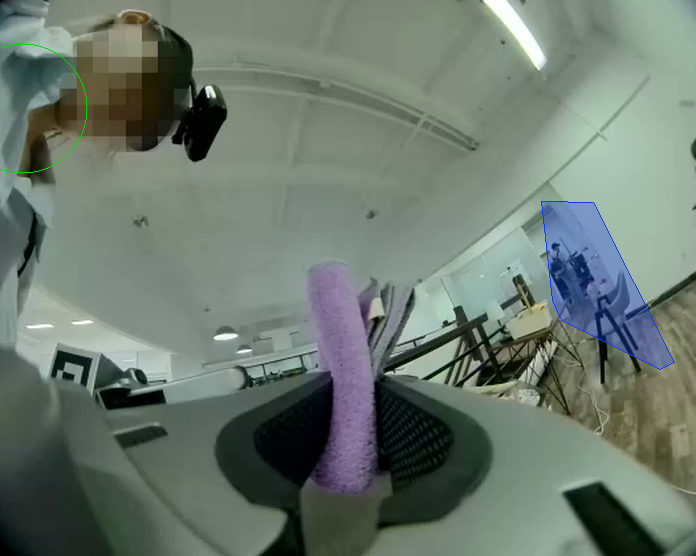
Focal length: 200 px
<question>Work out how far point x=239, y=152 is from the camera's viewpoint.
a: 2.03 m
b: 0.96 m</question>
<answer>a</answer>
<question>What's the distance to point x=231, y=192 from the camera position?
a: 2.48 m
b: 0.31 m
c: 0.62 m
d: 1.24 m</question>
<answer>a</answer>
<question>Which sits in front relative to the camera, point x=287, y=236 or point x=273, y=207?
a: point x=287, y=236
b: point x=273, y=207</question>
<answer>b</answer>
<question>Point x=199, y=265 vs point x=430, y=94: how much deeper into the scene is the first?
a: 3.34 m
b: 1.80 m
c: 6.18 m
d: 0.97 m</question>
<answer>b</answer>
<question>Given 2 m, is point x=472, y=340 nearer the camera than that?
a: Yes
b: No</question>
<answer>b</answer>
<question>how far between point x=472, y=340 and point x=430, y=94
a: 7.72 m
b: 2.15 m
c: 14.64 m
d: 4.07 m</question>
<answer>d</answer>
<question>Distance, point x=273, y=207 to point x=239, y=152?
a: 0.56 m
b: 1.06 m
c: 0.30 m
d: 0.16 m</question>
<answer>b</answer>
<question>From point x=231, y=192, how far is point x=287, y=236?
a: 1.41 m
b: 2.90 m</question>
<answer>a</answer>
